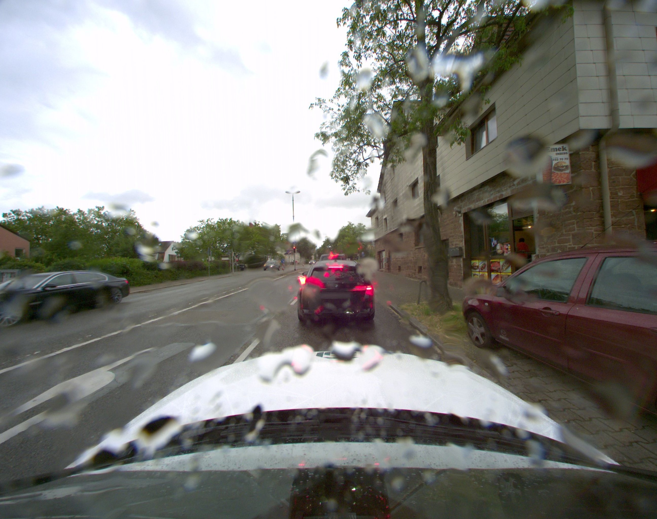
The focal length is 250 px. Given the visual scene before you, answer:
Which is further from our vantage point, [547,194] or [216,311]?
[216,311]

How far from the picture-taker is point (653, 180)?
16.4 feet

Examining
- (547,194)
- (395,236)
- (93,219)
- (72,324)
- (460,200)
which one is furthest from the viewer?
(93,219)

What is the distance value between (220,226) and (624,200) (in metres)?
59.0

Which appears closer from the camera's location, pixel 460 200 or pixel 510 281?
pixel 510 281

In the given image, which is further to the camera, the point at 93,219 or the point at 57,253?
the point at 93,219

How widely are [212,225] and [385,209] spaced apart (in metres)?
46.3

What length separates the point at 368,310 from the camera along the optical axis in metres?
5.38

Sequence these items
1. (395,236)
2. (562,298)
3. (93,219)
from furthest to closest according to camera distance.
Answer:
(93,219) > (395,236) > (562,298)

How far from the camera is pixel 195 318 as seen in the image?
6541mm

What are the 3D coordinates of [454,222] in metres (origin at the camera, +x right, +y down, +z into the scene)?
(5.15, -1.49, 10.47)

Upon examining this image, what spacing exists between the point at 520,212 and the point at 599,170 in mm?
2063

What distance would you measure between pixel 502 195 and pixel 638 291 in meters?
6.36

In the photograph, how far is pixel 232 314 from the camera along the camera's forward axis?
6968 mm

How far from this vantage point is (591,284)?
2.30 metres

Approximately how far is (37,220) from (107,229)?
1226 centimetres

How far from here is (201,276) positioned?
2760 cm

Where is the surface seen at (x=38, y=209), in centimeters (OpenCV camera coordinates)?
(-6005, -973, 5006)

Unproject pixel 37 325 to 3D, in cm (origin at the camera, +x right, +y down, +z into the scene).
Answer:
(-801, 180, 666)

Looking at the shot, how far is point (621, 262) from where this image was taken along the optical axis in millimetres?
2168

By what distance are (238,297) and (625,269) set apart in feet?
34.0

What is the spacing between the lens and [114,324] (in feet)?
20.1

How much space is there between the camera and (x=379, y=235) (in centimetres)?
2382
